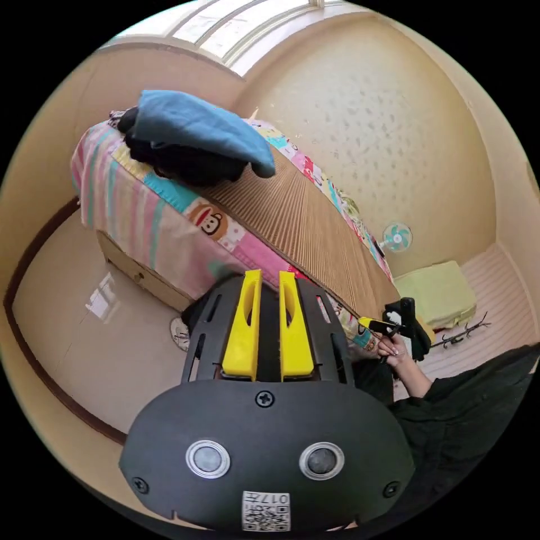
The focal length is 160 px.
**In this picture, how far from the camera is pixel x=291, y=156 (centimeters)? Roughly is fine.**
94 cm.

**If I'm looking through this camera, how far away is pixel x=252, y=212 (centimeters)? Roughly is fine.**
34 cm.

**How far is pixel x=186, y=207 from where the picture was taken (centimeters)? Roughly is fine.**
25 cm.

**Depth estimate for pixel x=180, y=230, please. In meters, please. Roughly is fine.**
0.27 m.

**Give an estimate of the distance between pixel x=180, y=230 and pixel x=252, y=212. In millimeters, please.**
158 mm.

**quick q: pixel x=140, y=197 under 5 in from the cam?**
No.

